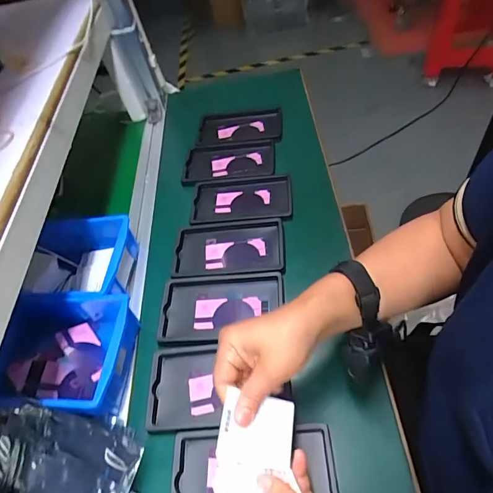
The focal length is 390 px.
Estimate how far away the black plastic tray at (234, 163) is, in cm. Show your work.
Opposite edges: (185, 167), (275, 157)
Real size ≈ 16.2 cm
Apparent size = √((275 - 185)² + (167 - 157)²) = 91 px
Distance = focal length · real size / apparent size = 390 · 16.2 / 91 = 69.4 cm
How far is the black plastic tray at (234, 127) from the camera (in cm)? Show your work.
Opposite edges: (198, 132), (282, 123)
Real size ≈ 16.4 cm
Apparent size = √((282 - 198)² + (132 - 123)²) = 84 px
Distance = focal length · real size / apparent size = 390 · 16.4 / 84 = 76.1 cm
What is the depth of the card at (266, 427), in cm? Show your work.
Opposite edges: (235, 387), (235, 465)
Real size ≈ 6.9 cm
Apparent size = 465 - 387 = 78 px
Distance = focal length · real size / apparent size = 390 · 6.9 / 78 = 34.5 cm
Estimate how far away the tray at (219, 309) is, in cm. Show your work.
Opposite edges: (160, 312), (282, 303)
Real size ≈ 16.2 cm
Apparent size = √((282 - 160)² + (312 - 303)²) = 122 px
Distance = focal length · real size / apparent size = 390 · 16.2 / 122 = 51.8 cm
